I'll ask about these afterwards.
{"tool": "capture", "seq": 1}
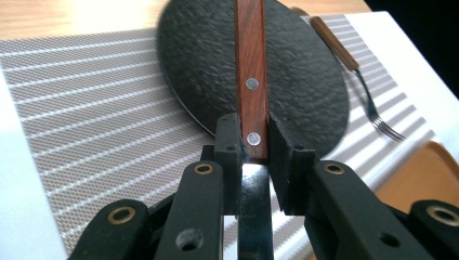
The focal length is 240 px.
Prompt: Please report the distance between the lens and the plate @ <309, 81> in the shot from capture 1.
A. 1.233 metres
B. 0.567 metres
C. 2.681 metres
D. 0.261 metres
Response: D

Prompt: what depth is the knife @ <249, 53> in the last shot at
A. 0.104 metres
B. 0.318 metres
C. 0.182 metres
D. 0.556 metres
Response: A

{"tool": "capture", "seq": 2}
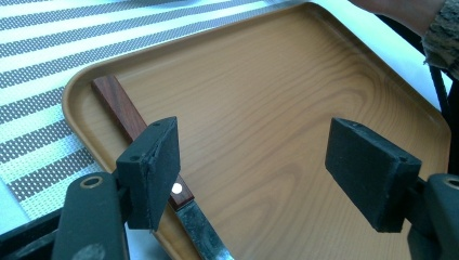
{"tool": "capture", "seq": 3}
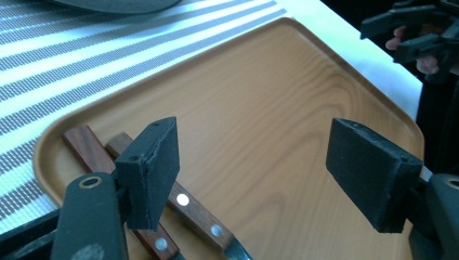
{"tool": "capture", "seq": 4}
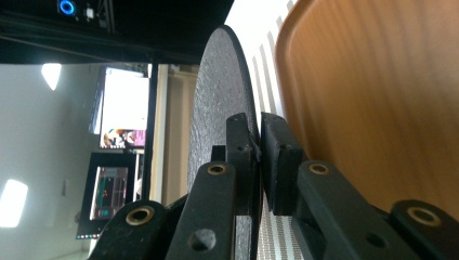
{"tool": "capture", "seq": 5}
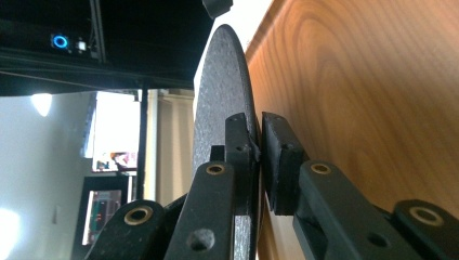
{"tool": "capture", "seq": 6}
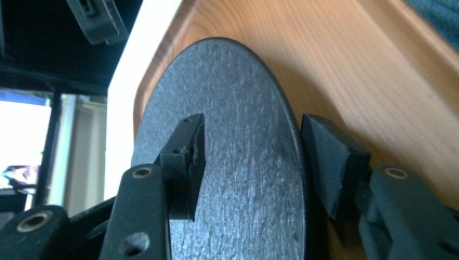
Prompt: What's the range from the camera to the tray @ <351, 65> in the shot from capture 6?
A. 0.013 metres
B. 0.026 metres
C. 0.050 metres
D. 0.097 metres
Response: D

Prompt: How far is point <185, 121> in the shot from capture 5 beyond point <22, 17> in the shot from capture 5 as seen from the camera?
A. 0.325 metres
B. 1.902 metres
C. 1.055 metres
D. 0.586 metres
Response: D

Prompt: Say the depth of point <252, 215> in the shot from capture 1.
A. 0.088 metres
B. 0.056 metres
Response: A

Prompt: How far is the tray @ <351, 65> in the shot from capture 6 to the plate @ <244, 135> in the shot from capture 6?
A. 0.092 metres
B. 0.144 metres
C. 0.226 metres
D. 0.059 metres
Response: D

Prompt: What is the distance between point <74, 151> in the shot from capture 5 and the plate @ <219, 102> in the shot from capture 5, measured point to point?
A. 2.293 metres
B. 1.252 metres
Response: A

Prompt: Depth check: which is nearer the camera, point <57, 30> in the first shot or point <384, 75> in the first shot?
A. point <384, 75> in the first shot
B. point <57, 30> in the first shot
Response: B

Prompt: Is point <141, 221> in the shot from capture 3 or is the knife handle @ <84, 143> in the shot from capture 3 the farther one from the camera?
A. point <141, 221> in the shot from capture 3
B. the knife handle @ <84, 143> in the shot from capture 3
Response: B

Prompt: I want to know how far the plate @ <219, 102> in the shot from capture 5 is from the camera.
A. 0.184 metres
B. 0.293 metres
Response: A

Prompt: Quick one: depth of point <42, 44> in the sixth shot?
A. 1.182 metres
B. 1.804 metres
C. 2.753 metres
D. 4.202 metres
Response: A

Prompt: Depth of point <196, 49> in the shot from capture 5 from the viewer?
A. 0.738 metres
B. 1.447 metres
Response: B

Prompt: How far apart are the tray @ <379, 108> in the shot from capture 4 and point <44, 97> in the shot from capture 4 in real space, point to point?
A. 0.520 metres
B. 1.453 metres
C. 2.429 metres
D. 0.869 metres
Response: C

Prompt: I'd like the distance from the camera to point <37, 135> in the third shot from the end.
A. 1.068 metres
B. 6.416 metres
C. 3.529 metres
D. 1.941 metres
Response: D

